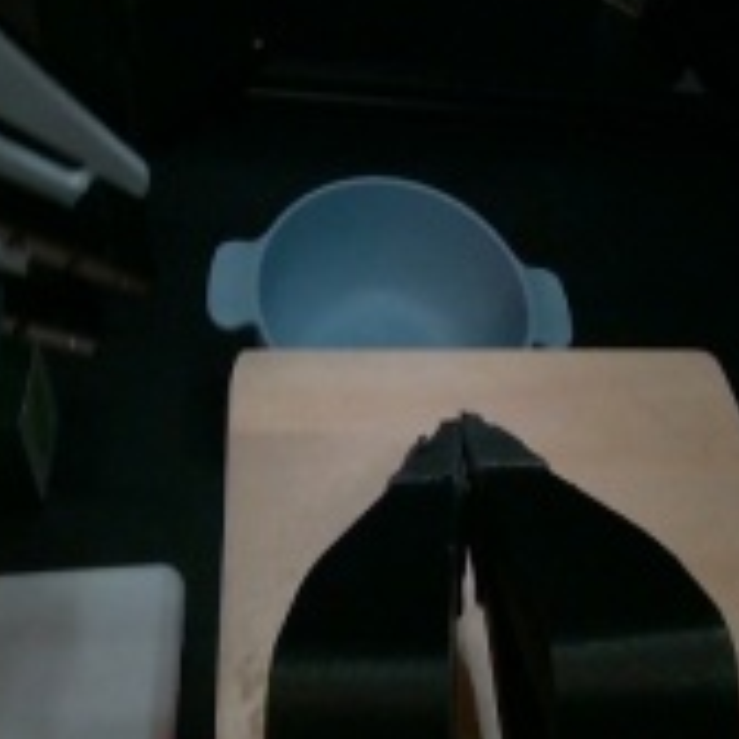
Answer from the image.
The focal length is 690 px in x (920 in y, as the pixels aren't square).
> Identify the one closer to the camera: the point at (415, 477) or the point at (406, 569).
point at (406, 569)
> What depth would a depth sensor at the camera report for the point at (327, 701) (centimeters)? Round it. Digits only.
7
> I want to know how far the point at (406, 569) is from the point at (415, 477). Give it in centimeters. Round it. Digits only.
2
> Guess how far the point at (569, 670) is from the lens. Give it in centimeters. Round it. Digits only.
7
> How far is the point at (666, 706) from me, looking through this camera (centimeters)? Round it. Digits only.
7
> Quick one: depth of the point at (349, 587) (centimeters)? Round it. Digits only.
8
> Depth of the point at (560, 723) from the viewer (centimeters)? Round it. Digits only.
7
